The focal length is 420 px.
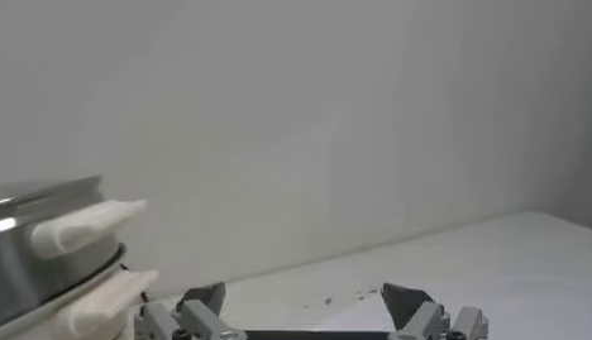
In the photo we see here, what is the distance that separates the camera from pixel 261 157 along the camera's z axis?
63.3cm

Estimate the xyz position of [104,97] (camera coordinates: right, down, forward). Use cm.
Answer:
(-29.5, -11.0, 63.4)

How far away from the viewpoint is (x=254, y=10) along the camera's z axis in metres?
0.61

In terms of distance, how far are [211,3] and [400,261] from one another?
457 millimetres

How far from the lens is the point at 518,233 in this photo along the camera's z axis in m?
0.57

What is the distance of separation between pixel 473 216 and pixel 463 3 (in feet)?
1.02

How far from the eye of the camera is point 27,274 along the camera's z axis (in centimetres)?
24.9

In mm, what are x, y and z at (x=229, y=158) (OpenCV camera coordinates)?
(-102, -17, 635)

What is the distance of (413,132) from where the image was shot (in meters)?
0.62

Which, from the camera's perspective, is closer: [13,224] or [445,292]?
[13,224]

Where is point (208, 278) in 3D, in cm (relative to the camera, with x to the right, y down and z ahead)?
(-14.2, 17.6, 65.7)

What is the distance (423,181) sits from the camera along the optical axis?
0.63 meters

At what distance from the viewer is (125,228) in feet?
2.14

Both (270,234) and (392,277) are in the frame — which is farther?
(270,234)

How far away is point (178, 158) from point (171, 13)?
21.4 cm

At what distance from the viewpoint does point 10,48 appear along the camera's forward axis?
0.63 metres

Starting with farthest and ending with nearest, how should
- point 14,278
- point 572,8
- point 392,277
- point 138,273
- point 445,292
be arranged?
point 572,8, point 392,277, point 445,292, point 138,273, point 14,278

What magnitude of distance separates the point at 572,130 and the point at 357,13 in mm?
361

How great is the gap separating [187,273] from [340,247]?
9.83 inches

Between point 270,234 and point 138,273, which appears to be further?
point 270,234

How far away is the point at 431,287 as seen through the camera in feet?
1.55

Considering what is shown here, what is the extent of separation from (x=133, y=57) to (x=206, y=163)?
193 millimetres

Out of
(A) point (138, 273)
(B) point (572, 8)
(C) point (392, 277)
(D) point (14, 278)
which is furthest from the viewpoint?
(B) point (572, 8)
